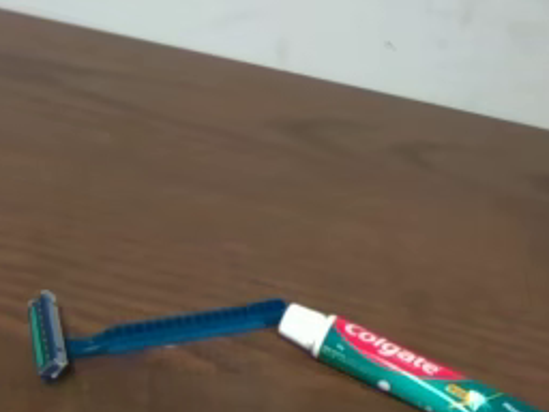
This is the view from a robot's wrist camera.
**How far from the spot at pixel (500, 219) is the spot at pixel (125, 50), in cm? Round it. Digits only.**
34

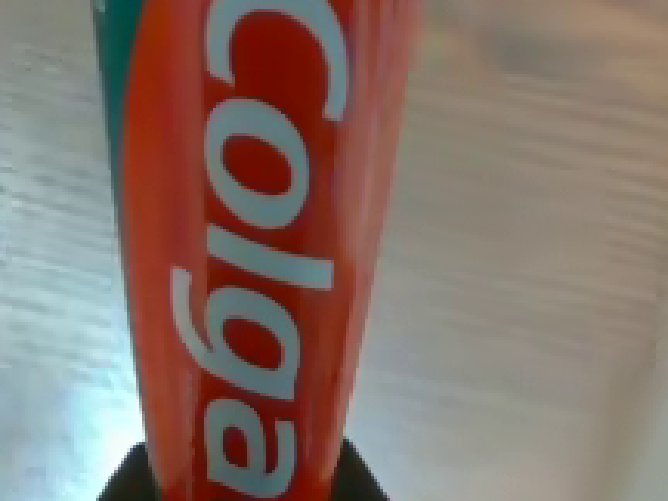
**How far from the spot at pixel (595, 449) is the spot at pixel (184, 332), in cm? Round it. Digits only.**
21

